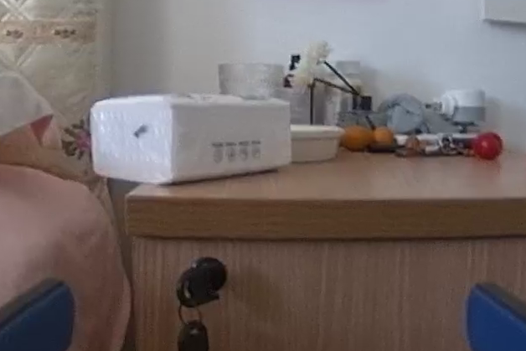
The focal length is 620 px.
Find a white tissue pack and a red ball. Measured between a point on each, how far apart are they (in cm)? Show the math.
White tissue pack: at (190, 136), depth ≈ 41.0 cm
Red ball: at (487, 145), depth ≈ 60.7 cm
Gap across the image ≈ 27.2 cm
Depth gap = 60.7 − 41.0 = 19.7 cm
Total distance = √(gap across the image² + depth gap²) = √(27.2² + 19.7²) = 33.6 cm
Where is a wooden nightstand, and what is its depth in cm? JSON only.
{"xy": [408, 205], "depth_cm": 36.7}
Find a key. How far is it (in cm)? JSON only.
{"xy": [194, 348], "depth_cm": 35.1}
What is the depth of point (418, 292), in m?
0.379
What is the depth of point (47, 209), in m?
0.508
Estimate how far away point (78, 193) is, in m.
0.595
